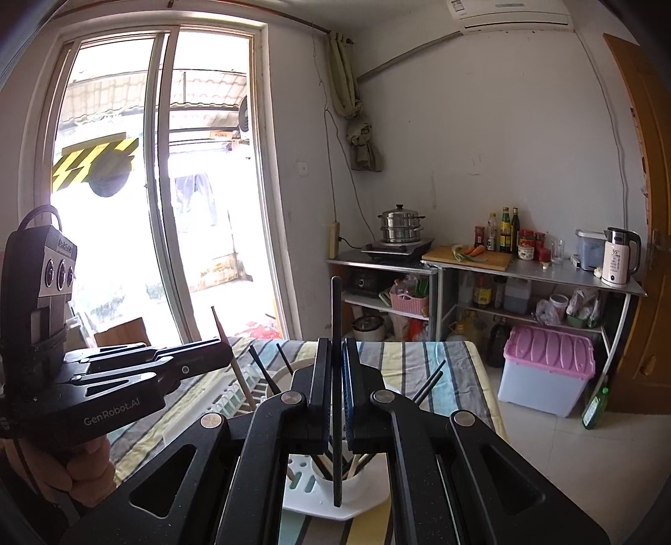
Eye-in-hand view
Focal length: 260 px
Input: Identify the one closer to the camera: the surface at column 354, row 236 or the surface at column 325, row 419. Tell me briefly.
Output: That would be the surface at column 325, row 419.
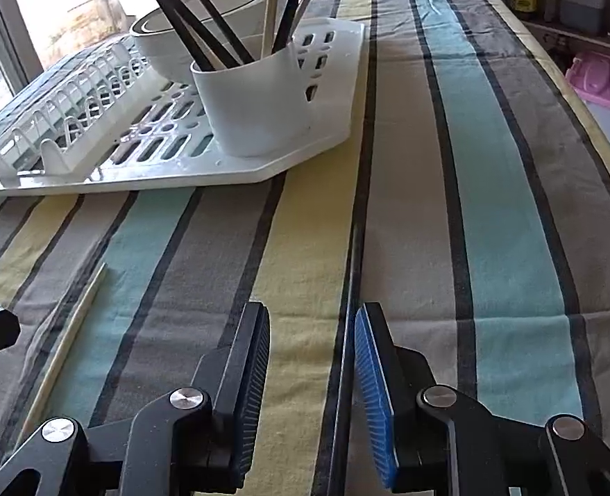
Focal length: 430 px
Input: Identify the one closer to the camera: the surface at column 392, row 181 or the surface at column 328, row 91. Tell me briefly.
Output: That would be the surface at column 392, row 181.
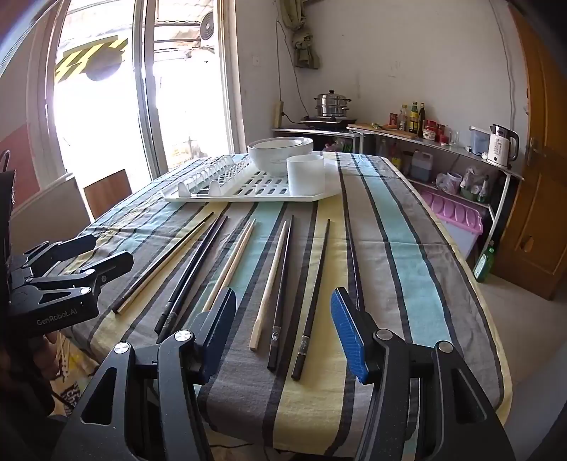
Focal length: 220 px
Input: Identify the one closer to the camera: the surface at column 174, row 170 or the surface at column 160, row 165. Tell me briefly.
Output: That would be the surface at column 174, row 170.
